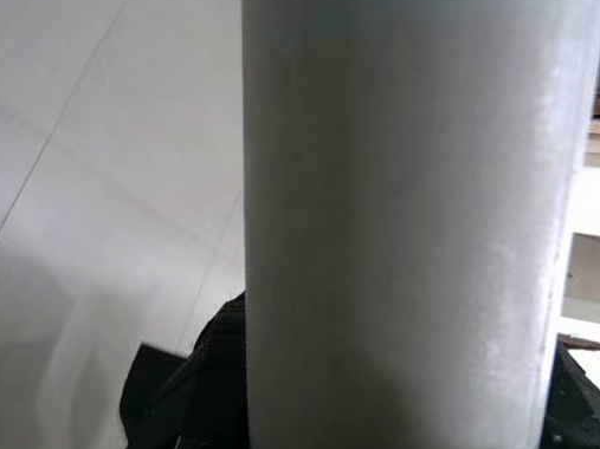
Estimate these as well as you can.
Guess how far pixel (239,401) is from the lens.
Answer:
The depth is 7 cm.
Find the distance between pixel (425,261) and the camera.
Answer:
That's 5 cm.
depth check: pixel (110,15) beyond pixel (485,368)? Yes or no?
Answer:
Yes
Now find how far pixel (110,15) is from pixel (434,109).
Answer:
I'd say 104 cm.
